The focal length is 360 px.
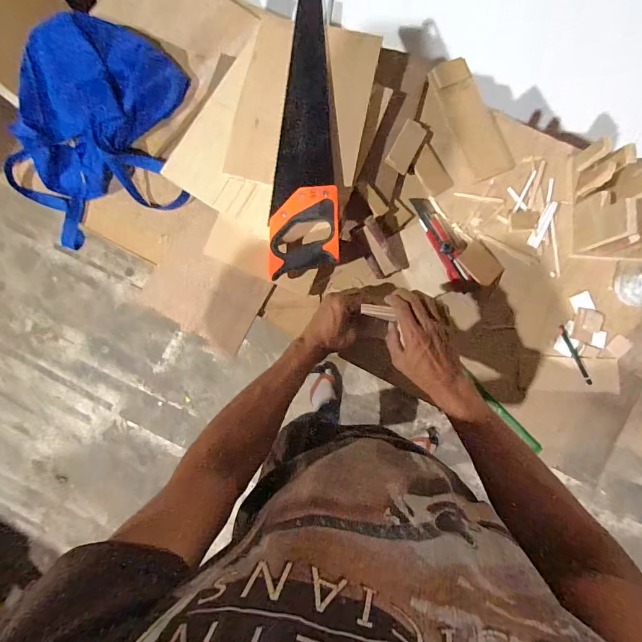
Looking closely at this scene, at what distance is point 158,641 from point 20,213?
5.223 ft

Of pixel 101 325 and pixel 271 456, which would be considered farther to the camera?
pixel 101 325

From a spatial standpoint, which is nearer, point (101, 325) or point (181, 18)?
point (181, 18)

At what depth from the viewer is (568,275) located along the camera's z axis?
63.5cm

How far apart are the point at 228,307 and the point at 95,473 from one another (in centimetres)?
121.1

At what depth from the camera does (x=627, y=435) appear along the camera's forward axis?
135.7 centimetres

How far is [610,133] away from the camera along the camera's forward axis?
0.91 m

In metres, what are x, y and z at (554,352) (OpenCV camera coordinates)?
(0.399, 0.054, 0.625)

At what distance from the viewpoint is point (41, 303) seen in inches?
55.79

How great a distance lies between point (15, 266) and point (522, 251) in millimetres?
1682

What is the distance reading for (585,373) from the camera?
2.014ft

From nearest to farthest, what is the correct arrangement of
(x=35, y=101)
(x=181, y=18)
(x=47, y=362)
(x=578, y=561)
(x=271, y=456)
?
(x=578, y=561) < (x=271, y=456) < (x=35, y=101) < (x=181, y=18) < (x=47, y=362)

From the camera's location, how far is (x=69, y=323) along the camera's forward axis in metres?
1.44

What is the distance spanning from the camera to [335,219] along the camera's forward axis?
1.852ft

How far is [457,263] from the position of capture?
2.031 ft

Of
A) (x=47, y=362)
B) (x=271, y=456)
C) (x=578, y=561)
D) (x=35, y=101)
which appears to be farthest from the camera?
(x=47, y=362)

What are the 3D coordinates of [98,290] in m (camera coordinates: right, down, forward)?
(-0.865, -0.117, 1.421)

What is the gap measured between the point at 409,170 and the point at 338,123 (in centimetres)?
15.2

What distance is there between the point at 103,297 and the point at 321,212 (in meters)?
1.19

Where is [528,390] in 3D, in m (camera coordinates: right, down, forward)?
(0.359, 0.120, 0.629)

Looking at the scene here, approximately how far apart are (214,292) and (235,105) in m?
0.31

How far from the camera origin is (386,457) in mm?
388
